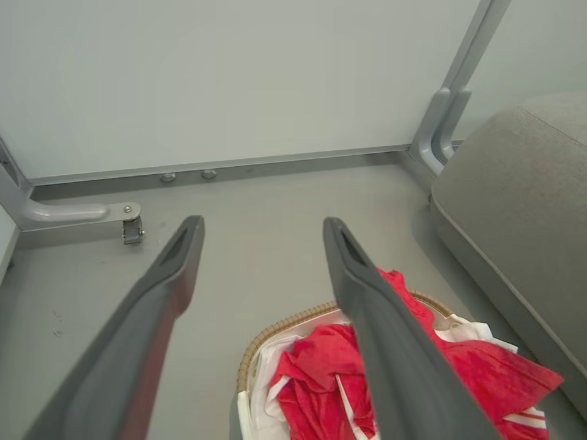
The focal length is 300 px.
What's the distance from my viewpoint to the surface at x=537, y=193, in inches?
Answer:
The distance between the lens and the surface at x=537, y=193 is 17.4 inches.
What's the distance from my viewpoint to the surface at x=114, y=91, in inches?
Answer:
The distance between the lens and the surface at x=114, y=91 is 18.9 inches.
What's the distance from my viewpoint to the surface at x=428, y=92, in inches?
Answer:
The distance between the lens and the surface at x=428, y=92 is 28.5 inches.
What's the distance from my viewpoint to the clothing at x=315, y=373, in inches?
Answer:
The distance between the lens and the clothing at x=315, y=373 is 12.9 inches.
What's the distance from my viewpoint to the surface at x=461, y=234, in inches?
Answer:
The distance between the lens and the surface at x=461, y=234 is 21.6 inches.
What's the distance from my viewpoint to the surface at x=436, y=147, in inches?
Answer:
The distance between the lens and the surface at x=436, y=147 is 32.5 inches.
